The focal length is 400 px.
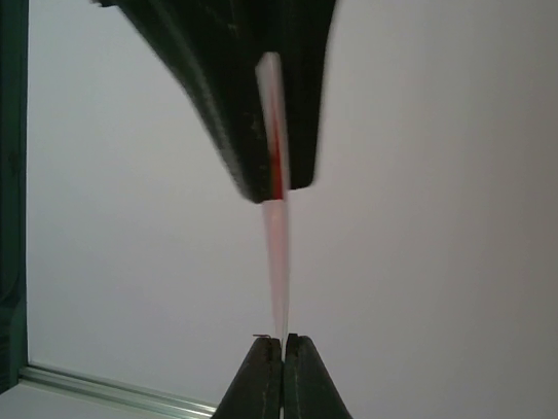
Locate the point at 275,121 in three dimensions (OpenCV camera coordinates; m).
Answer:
(-0.001, -0.019, 0.086)

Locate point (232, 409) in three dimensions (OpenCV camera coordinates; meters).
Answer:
(-0.007, 0.031, 0.061)

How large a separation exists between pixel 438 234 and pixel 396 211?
0.065 metres

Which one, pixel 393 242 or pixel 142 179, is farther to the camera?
pixel 142 179

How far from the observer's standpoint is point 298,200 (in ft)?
1.894

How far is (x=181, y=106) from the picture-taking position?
0.596 metres

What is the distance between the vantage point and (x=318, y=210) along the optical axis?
0.575m

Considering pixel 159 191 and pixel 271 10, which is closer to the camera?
pixel 271 10

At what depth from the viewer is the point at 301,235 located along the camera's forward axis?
582 millimetres

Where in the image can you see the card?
(279, 258)

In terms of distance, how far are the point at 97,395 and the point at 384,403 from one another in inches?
18.23

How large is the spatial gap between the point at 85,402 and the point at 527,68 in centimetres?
81.9

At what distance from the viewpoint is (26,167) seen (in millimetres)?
649

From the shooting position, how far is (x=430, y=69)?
532 millimetres

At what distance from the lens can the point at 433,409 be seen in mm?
580

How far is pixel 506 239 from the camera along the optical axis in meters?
0.540

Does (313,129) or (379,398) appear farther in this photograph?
(379,398)

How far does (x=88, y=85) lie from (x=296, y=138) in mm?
630
